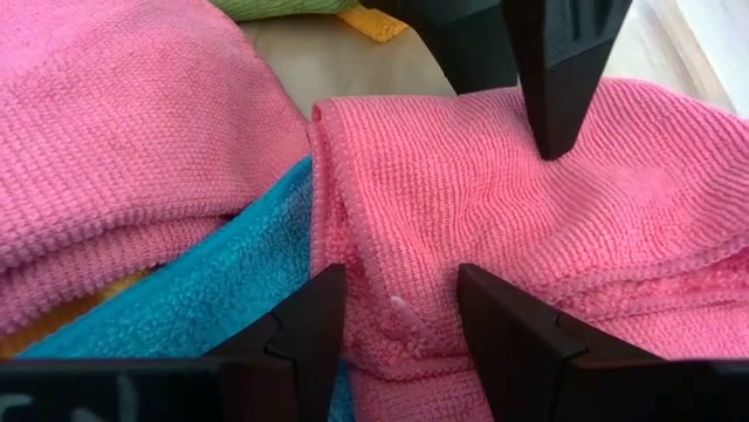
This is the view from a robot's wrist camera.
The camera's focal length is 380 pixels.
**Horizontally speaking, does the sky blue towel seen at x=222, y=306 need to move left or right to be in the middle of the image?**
right

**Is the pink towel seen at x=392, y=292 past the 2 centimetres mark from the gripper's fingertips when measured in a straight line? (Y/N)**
N

